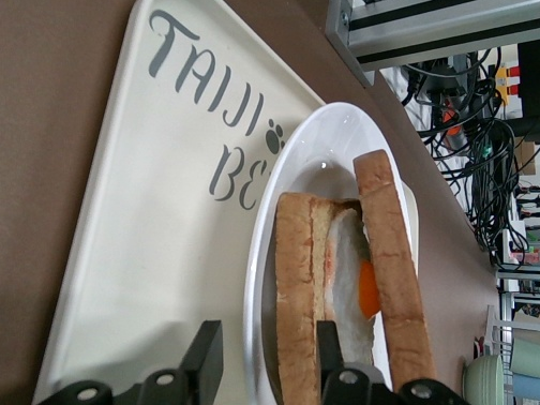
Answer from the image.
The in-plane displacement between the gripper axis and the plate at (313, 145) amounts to 0.8 inches right and 3.1 inches up.
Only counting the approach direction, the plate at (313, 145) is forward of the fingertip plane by 2.2 inches.
